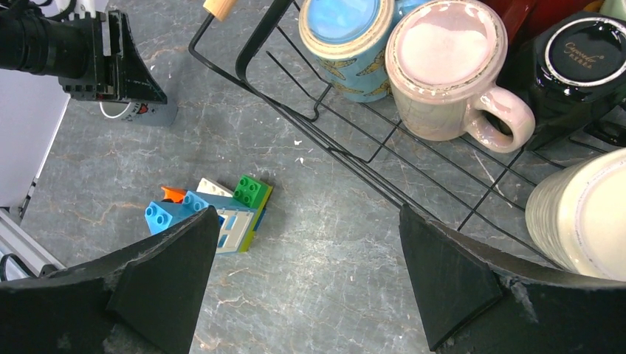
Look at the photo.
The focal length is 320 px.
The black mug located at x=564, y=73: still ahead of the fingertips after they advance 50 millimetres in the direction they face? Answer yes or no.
Yes.
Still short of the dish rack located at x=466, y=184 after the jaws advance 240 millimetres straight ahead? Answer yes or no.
No.
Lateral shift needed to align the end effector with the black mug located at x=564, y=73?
Right 168 millimetres.
